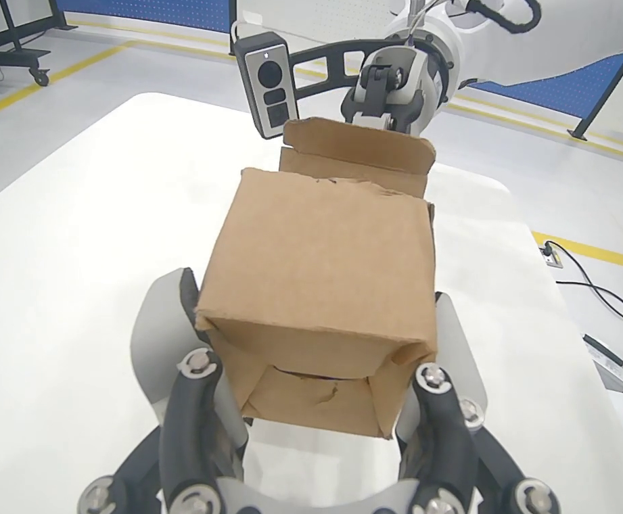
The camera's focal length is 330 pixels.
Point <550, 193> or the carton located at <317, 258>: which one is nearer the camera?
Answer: The carton located at <317, 258> is nearer the lens.
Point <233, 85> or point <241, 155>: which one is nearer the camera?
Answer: Point <241, 155> is nearer the lens.
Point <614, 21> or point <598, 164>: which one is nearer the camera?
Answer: Point <614, 21> is nearer the lens.
